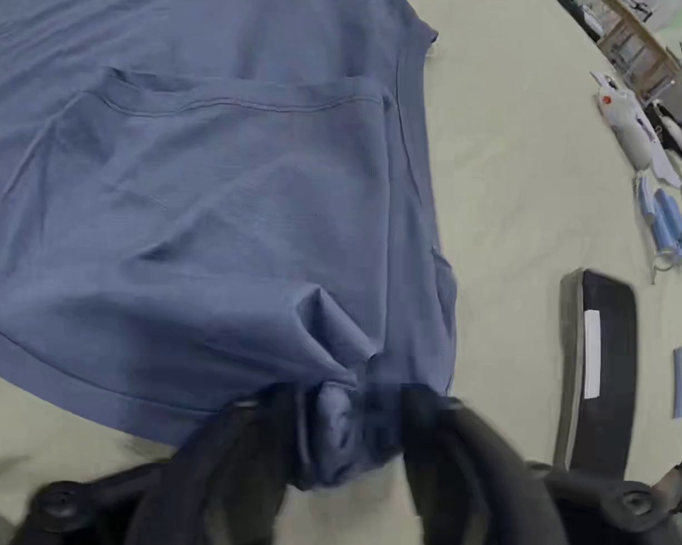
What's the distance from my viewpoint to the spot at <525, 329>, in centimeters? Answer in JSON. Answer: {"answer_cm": 15.1}
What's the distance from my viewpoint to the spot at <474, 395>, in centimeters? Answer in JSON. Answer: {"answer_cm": 13.4}
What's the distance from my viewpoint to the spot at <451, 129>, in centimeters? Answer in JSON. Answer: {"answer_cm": 18.2}
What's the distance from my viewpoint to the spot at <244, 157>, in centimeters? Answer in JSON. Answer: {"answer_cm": 12.9}
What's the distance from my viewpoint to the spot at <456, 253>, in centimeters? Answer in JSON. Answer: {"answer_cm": 15.4}
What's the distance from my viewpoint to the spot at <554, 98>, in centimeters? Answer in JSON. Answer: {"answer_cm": 24.6}
